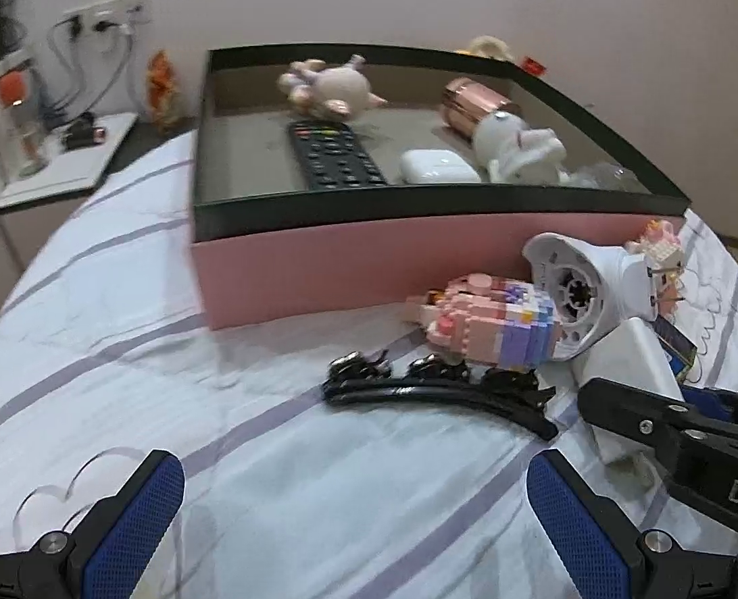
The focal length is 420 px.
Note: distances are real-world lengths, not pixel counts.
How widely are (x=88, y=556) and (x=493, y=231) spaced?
174 mm

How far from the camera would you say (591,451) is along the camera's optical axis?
144 mm

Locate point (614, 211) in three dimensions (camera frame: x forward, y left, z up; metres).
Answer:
(0.185, -0.126, 0.047)

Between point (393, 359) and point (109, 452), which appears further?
point (393, 359)

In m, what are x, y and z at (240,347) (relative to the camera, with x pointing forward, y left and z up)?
(0.157, 0.050, -0.018)

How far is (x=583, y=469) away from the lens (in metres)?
0.14

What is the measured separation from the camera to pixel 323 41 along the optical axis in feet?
3.11

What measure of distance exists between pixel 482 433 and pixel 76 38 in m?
1.24

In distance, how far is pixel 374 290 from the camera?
173 millimetres

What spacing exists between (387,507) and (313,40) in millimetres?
1124

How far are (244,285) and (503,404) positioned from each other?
0.352ft

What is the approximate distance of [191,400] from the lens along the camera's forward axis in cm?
13.7

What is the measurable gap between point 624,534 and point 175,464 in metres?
0.11

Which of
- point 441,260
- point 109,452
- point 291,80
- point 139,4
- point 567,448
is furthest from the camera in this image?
point 139,4

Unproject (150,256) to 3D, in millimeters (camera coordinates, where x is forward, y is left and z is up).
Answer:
(184, 107, 23)

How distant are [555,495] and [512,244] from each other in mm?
117

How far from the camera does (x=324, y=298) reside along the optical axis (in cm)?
16.9

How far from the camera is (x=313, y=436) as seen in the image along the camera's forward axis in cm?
13.6

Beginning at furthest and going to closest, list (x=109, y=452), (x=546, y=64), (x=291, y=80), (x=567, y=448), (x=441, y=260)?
(x=546, y=64)
(x=291, y=80)
(x=441, y=260)
(x=567, y=448)
(x=109, y=452)

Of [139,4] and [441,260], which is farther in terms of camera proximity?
[139,4]

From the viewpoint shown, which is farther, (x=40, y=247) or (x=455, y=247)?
(x=40, y=247)

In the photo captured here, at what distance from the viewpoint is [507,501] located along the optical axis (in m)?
0.13

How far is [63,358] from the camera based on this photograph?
0.14m
